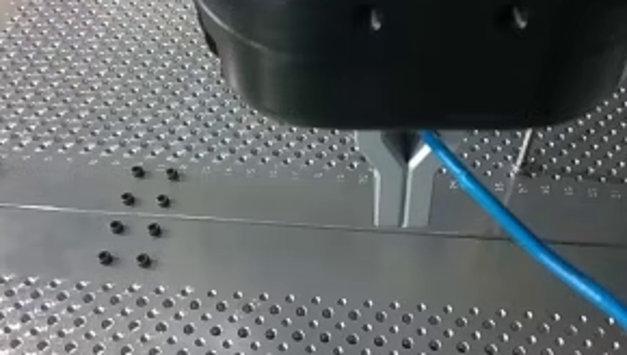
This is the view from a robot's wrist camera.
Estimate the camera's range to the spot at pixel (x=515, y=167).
Looks like 57.7 centimetres.

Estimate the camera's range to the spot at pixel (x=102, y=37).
Looks like 71.4 centimetres.

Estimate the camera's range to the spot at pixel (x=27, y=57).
Looks like 69.6 centimetres.

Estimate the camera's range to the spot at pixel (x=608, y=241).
Looks like 52.6 centimetres.

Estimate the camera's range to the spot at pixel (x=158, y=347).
Looks like 47.9 centimetres.

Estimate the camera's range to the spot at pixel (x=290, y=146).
Looks like 60.6 centimetres.

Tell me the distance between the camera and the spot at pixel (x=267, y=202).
The spot at pixel (x=267, y=202) sits about 56.2 centimetres away.

